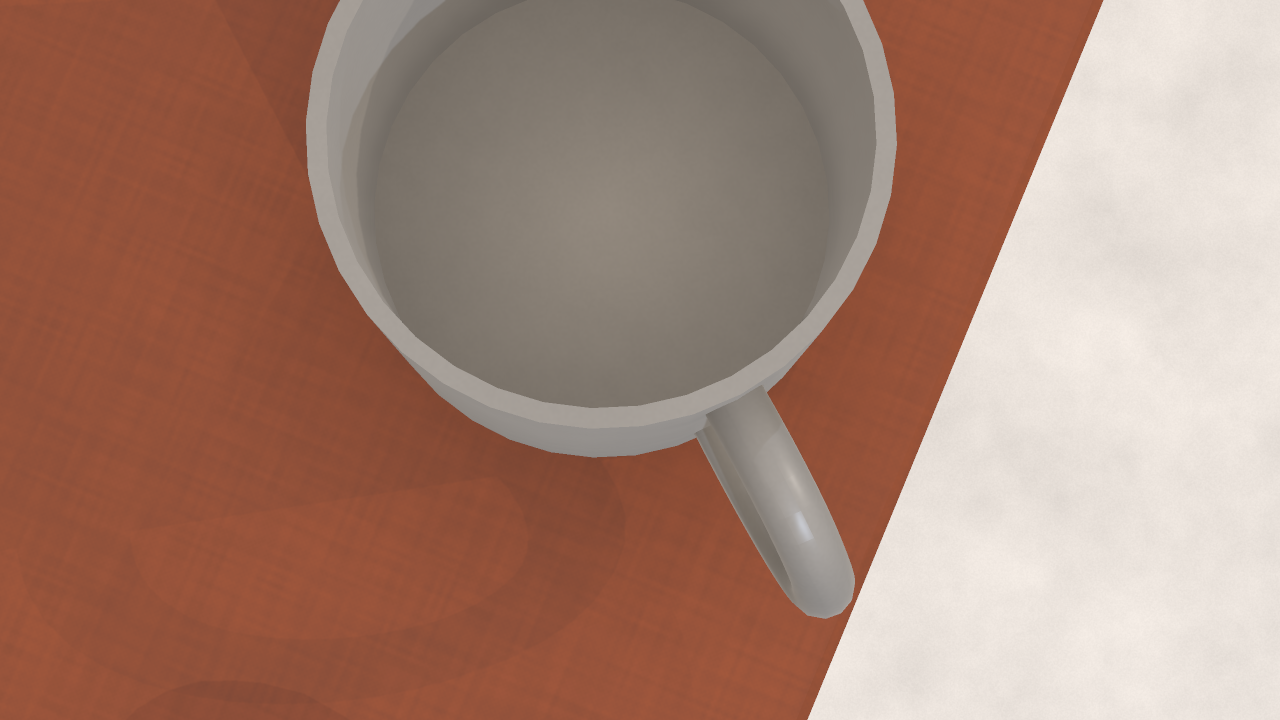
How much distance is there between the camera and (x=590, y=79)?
529 millimetres

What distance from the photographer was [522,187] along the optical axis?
1.729 feet

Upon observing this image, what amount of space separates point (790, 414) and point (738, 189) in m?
0.04

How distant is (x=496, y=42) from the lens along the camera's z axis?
0.53 m

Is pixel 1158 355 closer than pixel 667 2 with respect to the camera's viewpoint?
No

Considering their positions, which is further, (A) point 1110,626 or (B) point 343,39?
(A) point 1110,626

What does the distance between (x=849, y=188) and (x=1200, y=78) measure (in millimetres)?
811

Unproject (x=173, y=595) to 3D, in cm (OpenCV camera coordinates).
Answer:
(-8.2, 4.2, 52.5)

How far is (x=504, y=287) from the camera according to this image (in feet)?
1.72

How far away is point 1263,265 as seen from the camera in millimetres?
1258

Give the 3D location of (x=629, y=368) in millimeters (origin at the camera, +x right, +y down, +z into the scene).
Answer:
(-2, 2, 525)

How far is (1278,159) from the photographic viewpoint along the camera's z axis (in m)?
1.26

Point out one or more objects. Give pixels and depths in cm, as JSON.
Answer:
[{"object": "mug", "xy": [614, 222], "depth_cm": 52.7}]

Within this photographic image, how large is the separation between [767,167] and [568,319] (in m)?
0.04

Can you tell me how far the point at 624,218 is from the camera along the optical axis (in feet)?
1.73

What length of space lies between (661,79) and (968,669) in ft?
2.46

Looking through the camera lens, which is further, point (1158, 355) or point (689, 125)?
point (1158, 355)

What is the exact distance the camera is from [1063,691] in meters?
1.24
